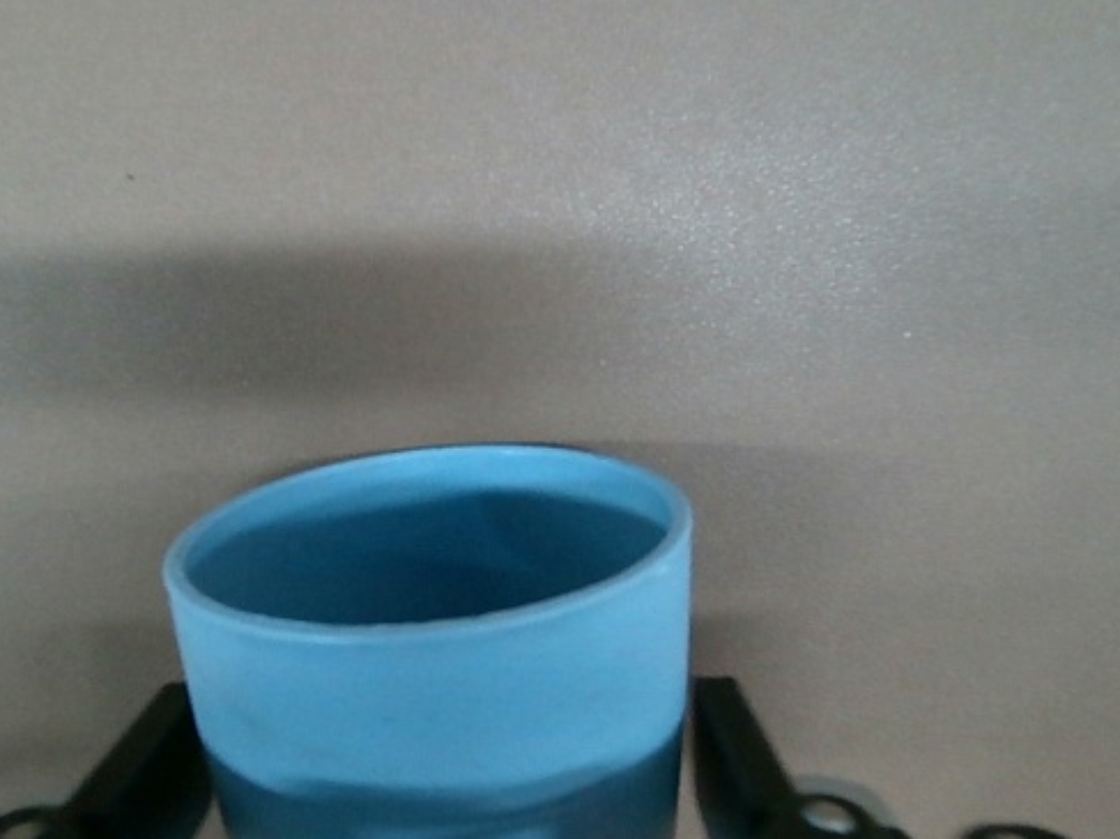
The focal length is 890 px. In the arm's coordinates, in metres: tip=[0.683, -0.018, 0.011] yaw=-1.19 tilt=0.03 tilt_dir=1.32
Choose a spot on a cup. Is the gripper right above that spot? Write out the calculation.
Cup: pixel (438, 686)
Going straight down, the gripper lands at: (453, 702)
Error right in the image: about 0.002 m
Error up in the image: about 0.027 m
Image right, in the arm's axes = (cos(yaw), sin(yaw)) = (cos(-1.19), sin(-1.19)) = (0.372, -0.928)
Image up, in the arm's axes = (-sin(yaw), cos(yaw)) = (0.928, 0.372)
Move = error right * image right + error up * image up = 0.002 * (0.372, -0.928) + 0.027 * (0.928, 0.372) = (0.026, 0.008) m
Target = tip + move = (0.683, -0.018) + (0.026, 0.008) = (0.709, -0.010) m
Length of the move = sqrt(0.026^2 + 0.008^2) = 0.027 m
Lined up (within 0.02 m)? 0.027 >= 0.02, so no
